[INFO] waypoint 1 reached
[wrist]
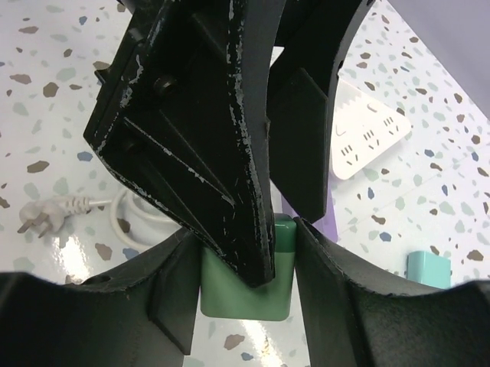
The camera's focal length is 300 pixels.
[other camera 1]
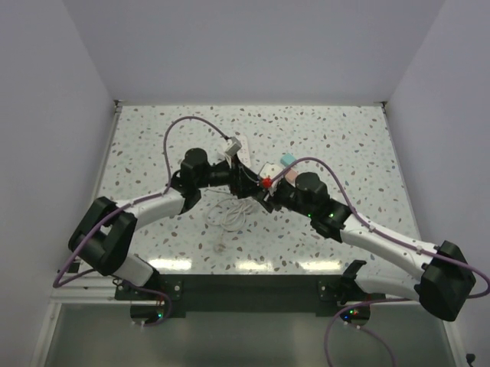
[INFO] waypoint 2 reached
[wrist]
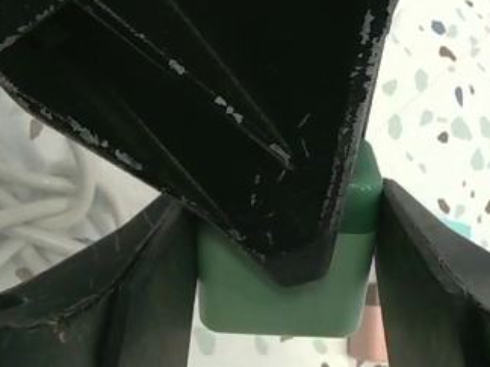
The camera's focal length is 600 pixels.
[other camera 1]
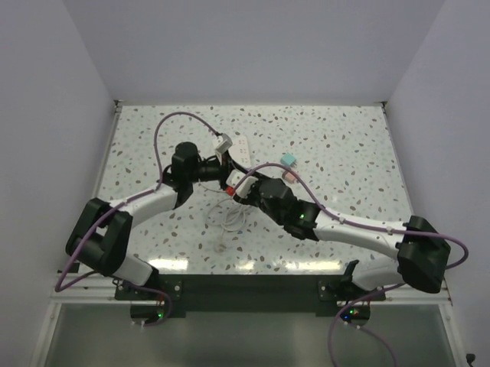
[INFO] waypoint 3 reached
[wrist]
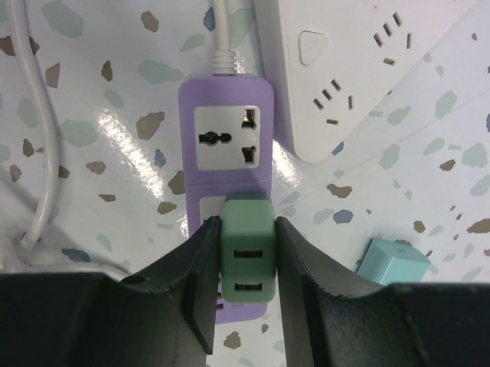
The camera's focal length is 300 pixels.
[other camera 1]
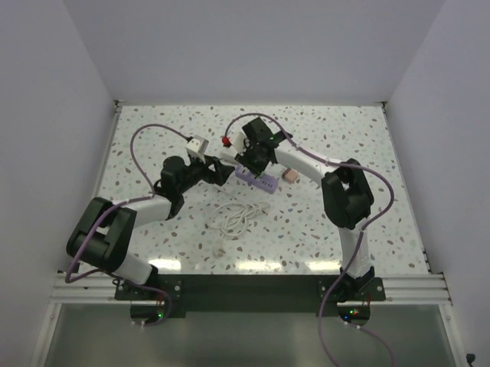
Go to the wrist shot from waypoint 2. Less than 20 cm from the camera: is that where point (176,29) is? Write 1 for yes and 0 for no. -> 1
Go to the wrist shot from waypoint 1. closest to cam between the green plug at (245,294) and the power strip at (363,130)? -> Closer: the green plug
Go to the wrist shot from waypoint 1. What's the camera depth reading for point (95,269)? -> Point (95,269) sits about 28.6 cm away.
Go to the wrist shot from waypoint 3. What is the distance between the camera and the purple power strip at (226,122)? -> Depth: 15.7 cm.
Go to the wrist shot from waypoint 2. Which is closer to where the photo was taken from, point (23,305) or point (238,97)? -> Should be point (23,305).
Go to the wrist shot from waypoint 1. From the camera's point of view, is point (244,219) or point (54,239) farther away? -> Point (54,239), it's more distant.
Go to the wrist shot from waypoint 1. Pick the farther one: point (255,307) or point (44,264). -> I think point (44,264).
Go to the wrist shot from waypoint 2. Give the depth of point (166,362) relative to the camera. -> Approximately 11.0 cm.
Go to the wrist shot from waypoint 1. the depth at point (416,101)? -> It's 46.3 cm away.
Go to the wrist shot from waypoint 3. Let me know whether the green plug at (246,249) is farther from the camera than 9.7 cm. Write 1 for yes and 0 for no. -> 1
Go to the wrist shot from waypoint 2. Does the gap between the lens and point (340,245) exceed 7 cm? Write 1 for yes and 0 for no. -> 1
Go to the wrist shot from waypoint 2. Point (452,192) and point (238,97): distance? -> Just about 37.3 cm.
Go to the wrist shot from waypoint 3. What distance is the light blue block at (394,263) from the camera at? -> Estimated at 21.4 cm.
